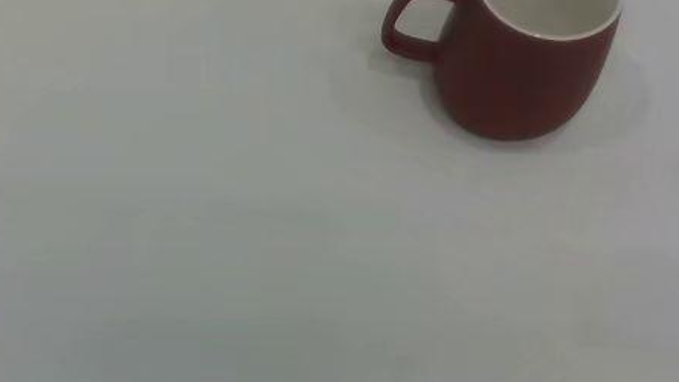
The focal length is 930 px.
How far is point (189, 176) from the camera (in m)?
0.54
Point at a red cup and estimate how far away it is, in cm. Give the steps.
Location: (521, 51)
Edges: (383, 44), (611, 44)
Size in the image = 611 - 383 = 228 px
Actual size: about 13.0 cm
Depth = focal length * actual size / size in the image = 930 * 13.0 / 228 = 53.0 cm
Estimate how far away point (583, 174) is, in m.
0.54
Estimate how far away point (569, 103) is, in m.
0.52
